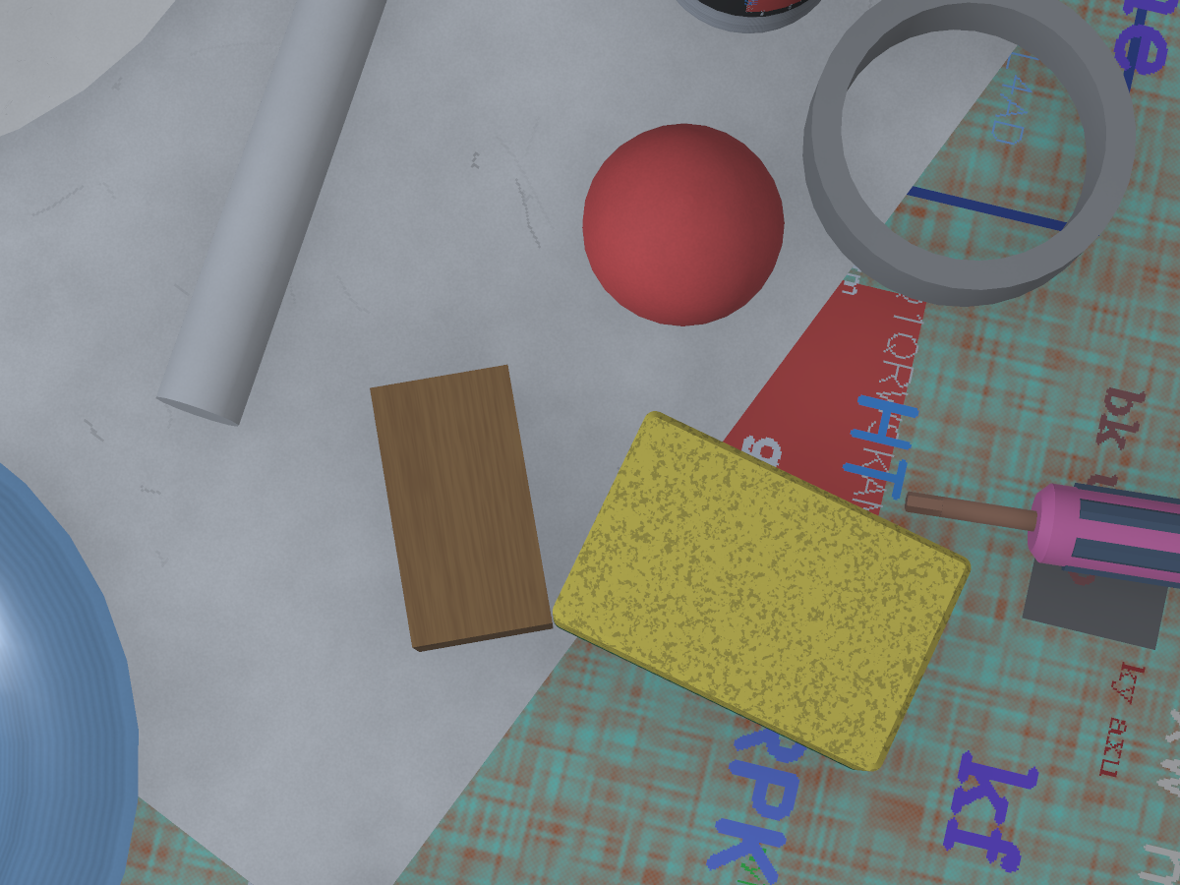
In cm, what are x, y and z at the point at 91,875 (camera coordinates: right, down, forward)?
(-13.7, 11.9, 59.8)

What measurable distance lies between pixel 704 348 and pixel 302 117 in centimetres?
13.4

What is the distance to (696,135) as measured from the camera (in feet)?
1.95

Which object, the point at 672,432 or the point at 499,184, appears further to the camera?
the point at 499,184

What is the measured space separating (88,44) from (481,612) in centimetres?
20.3

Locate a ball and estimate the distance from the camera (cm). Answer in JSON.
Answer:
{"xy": [682, 224], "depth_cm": 58.3}

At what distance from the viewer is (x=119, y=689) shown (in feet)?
1.98

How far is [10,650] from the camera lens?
0.61 m

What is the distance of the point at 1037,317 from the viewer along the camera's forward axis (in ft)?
2.09

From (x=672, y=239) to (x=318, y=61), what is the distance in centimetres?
11.9

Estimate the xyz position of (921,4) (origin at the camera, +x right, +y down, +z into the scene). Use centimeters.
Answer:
(9.6, -12.6, 62.5)

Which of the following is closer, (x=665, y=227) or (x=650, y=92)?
(x=665, y=227)

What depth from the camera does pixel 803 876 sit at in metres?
0.61

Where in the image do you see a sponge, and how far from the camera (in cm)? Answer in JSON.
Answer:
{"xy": [761, 593], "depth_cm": 58.9}

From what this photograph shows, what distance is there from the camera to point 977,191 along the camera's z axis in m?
0.64

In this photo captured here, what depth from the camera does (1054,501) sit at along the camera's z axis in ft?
2.00

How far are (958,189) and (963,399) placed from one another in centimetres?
6.3

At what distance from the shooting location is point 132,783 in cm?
60.1
